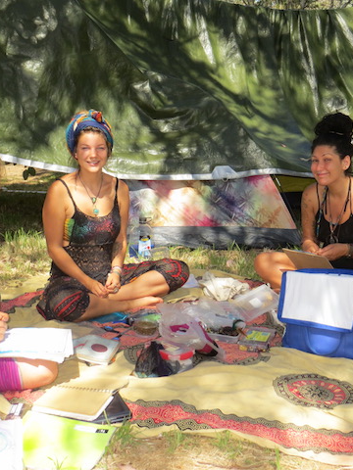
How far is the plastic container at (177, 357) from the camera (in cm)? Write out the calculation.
Opposite edges: (159, 353), (195, 353)
Physical span ≈ 18.8 cm
Apparent span = 195 - 159 = 36 px
Focal length ≈ 620 px
Distance = focal length · physical span / apparent span = 620 · 18.8 / 36 = 323.8 cm
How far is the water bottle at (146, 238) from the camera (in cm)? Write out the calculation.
Opposite edges: (146, 217), (145, 259)
Physical span ≈ 35.9 cm
Apparent span = √((146 - 145)² + (259 - 217)²) = 42 px
Distance = focal length · physical span / apparent span = 620 · 35.9 / 42 = 530.0 cm
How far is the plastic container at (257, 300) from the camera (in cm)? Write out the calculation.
Opposite edges: (236, 311), (276, 292)
Physical span ≈ 29.3 cm
Apparent span = √((276 - 236)² + (311 - 292)²) = 44 px
Distance = focal length · physical span / apparent span = 620 · 29.3 / 44 = 412.9 cm
